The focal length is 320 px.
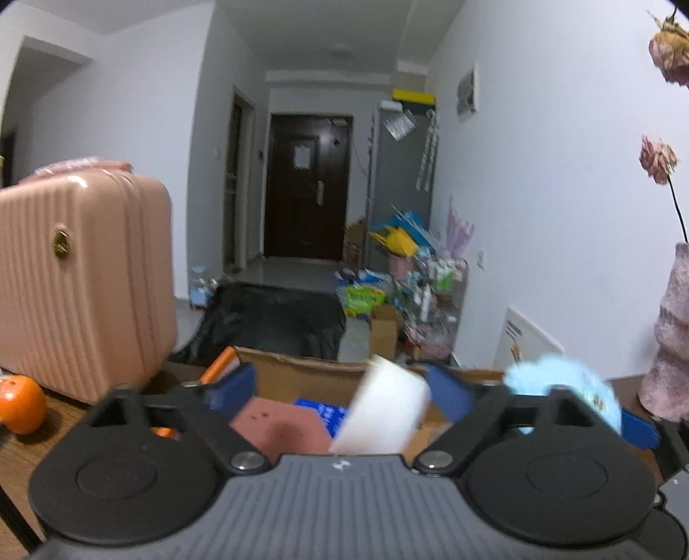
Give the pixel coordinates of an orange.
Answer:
(20, 409)

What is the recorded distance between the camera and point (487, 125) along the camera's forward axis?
1484 millimetres

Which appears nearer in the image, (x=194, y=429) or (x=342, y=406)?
(x=194, y=429)

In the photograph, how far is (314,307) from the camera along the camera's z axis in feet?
3.394

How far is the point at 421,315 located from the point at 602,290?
1215mm

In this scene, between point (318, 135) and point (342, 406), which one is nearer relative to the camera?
point (342, 406)

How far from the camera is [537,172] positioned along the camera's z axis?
40.82 inches

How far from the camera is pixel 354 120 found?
160.94 inches

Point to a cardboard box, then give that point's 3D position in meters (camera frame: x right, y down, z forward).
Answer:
(302, 371), at (-0.039, 0.079, 0.296)

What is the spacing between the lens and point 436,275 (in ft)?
5.677

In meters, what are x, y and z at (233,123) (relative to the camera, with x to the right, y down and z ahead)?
(-1.241, -1.868, 3.172)

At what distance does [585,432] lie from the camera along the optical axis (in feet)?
0.185

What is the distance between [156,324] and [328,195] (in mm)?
4345

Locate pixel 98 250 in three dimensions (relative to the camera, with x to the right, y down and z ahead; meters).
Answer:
(-0.200, -0.031, 0.207)

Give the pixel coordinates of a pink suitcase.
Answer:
[82, 280]

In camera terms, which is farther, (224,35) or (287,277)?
(287,277)

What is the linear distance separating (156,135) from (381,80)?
2.995m

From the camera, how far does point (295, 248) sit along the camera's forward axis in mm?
4668

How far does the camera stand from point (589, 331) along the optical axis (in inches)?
28.56

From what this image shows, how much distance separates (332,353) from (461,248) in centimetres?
123.3
